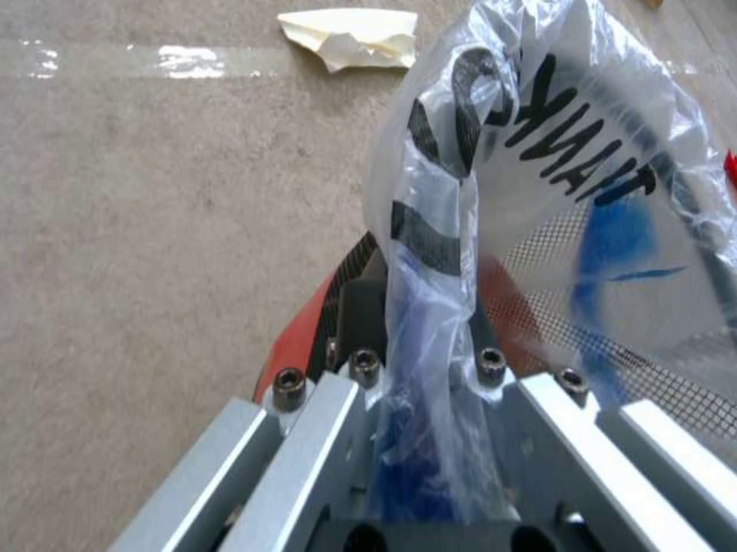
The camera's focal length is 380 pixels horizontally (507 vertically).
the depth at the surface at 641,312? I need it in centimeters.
About 19.3 cm.
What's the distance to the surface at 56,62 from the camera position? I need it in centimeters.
About 44.3 cm.
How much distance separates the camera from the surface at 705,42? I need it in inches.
About 60.8 in.
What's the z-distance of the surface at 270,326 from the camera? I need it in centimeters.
About 43.9 cm.
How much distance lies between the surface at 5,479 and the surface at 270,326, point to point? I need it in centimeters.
About 24.1 cm.
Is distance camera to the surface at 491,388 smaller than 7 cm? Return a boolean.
False
